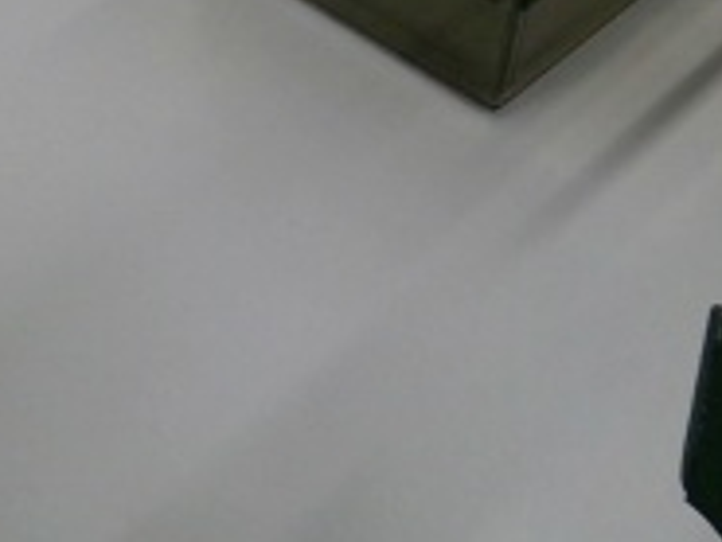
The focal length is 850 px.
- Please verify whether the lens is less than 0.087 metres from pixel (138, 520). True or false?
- False
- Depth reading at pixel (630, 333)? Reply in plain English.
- The depth is 0.206 metres.
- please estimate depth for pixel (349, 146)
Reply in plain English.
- Estimated at 0.238 metres.
